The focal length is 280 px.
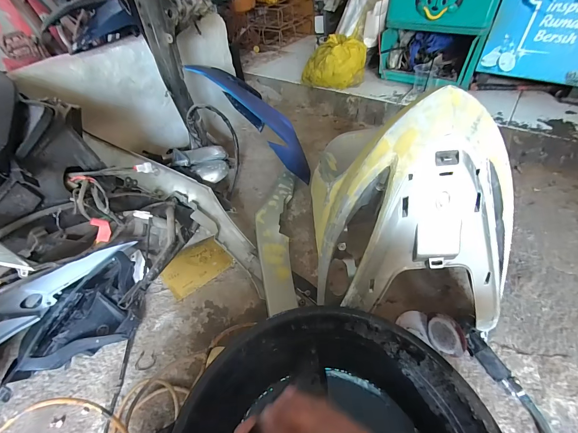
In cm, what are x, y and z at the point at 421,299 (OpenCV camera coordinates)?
(33.0, 20.7, 70.8)

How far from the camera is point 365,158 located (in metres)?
0.463

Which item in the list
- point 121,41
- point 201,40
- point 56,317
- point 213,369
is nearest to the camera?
point 213,369

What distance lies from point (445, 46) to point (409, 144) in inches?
41.13

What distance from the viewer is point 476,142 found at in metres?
0.411

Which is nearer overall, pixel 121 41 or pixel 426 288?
pixel 426 288

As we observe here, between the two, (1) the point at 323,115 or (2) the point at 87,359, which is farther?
(1) the point at 323,115

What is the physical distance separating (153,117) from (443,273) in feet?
3.385

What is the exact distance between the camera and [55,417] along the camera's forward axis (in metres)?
0.595

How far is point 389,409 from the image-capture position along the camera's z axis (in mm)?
517

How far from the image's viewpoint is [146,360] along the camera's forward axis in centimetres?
66.5

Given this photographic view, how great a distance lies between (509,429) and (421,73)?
3.806 feet

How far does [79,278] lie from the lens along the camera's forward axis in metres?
0.767

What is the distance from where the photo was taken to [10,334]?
66.9 cm

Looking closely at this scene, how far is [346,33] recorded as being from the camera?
131.3cm

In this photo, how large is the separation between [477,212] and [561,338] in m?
0.449

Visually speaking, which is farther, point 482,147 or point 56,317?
point 56,317

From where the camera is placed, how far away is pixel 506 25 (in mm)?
1015

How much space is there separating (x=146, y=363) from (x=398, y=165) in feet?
2.261

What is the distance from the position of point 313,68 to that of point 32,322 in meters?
1.339

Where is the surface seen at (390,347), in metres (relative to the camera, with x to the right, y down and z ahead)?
(0.170, 0.219, 0.475)

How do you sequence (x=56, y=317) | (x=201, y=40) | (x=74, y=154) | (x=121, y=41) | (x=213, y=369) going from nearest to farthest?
1. (x=213, y=369)
2. (x=74, y=154)
3. (x=56, y=317)
4. (x=121, y=41)
5. (x=201, y=40)

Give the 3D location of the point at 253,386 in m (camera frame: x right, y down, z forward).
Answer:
(-0.062, 0.301, 0.503)
